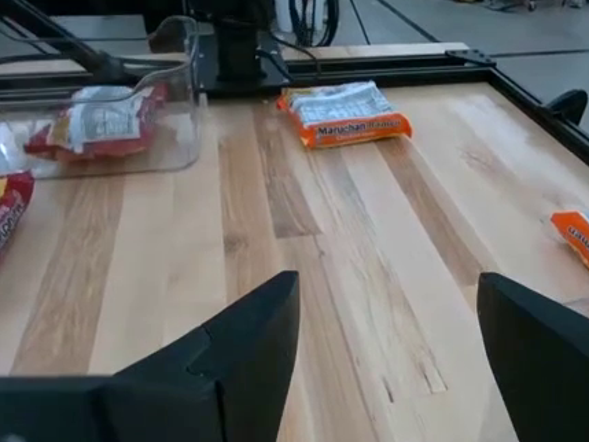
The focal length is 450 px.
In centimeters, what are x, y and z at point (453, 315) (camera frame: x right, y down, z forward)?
(11.8, 7.0, 31.8)

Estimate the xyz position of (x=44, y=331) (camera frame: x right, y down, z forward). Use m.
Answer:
(-0.168, 0.075, 0.325)

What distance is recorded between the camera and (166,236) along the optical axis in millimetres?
399

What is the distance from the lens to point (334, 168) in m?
0.477

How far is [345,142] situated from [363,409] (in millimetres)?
316

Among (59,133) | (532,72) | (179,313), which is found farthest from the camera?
(532,72)

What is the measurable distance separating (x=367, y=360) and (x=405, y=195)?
196 millimetres

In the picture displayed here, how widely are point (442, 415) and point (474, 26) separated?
4.836m

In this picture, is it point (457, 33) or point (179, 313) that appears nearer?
point (179, 313)

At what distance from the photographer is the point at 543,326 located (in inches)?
2.82

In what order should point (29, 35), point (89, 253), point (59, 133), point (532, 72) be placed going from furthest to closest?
point (532, 72), point (29, 35), point (59, 133), point (89, 253)

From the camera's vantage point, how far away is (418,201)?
1.401ft

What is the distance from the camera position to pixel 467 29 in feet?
13.868

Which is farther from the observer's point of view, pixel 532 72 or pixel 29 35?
pixel 532 72

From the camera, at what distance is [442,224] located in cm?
40.0

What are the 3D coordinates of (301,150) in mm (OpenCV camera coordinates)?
(9, -81, 510)

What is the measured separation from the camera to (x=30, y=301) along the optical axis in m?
0.347

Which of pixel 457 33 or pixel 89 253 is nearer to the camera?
pixel 89 253

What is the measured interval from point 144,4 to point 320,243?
751 mm

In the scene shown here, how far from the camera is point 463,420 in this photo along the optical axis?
0.844ft

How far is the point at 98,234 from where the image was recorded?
1.329 ft

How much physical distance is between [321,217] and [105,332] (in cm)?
19.6

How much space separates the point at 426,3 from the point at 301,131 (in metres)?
5.270
